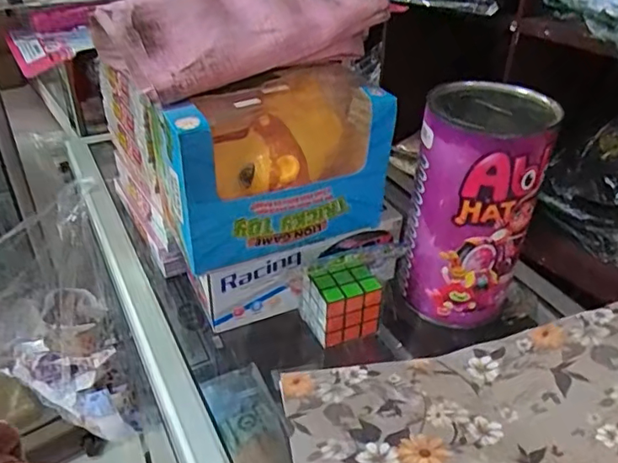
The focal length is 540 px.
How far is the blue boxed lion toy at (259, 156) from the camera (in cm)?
44.2
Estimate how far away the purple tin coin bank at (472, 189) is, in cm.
47.8
